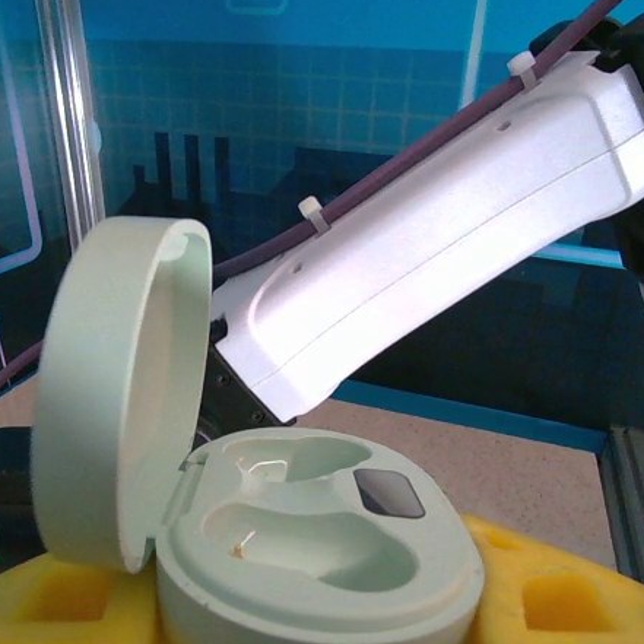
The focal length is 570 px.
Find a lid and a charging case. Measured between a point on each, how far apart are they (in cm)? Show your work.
Lid: pixel (124, 348), depth ~ 4.8 cm
Charging case: pixel (377, 576), depth ~ 6.2 cm
Difference in the image plane ~ 3.4 cm
Depth difference = 6.2 - 4.8 = 1.4 cm
Straight-line distance = sqrt(difference in the image plane**2 + depth difference**2) = sqrt(3.4**2 + 1.4**2) = 3.7 cm
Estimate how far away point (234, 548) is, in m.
0.064
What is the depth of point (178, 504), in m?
0.069
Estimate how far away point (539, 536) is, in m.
0.523
